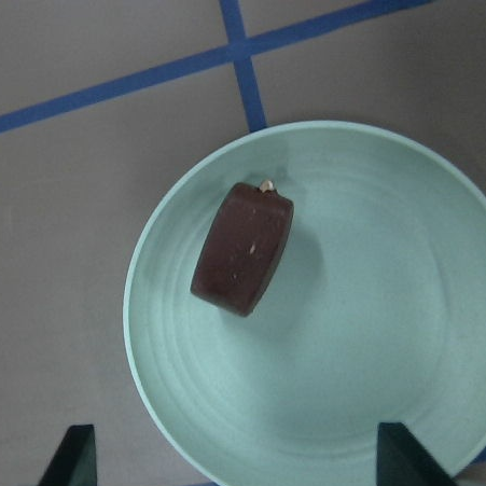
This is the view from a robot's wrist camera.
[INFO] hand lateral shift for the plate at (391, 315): right: 9.2 cm
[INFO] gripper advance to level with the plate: 10.7 cm
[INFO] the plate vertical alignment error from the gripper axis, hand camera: up: 1.7 cm
